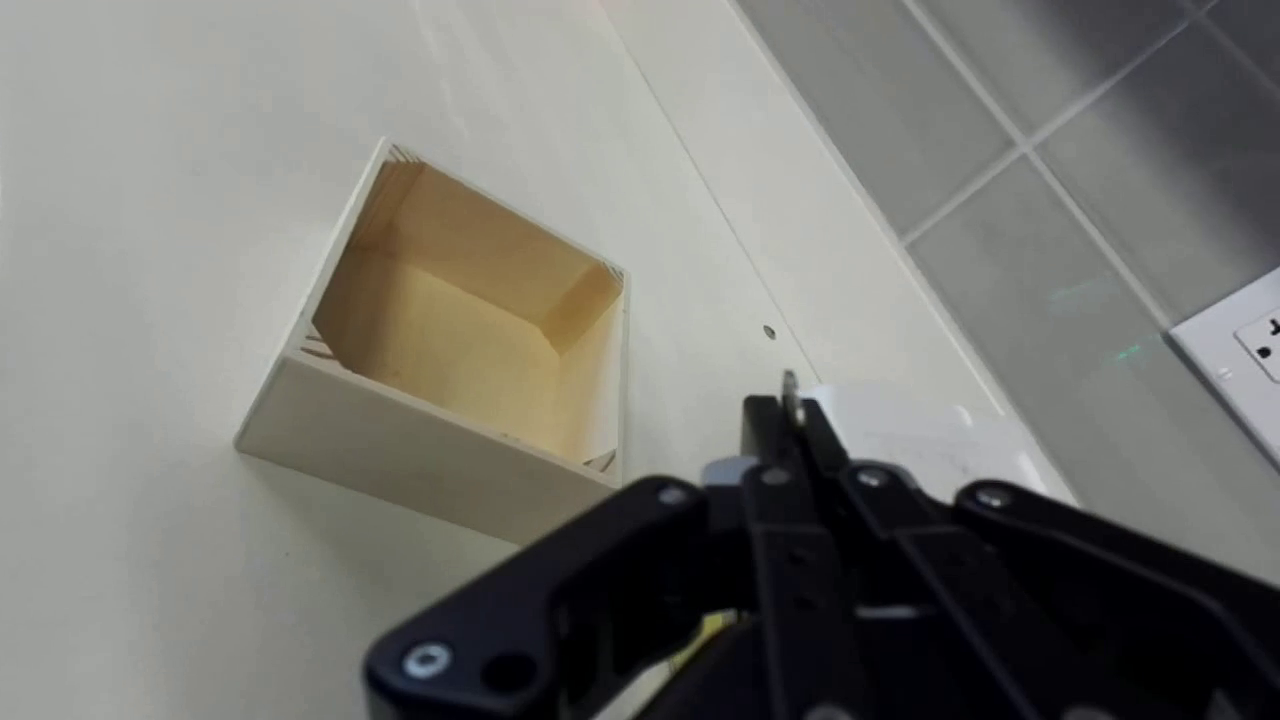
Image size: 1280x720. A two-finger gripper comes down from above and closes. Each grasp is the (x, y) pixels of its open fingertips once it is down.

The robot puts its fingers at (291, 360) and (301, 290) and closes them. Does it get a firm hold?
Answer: No

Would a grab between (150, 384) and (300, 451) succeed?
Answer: No

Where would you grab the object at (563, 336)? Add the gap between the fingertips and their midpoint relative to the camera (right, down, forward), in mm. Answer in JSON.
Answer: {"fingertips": [[261, 256], [367, 311]], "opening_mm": 43, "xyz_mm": [-129, -31, 288]}

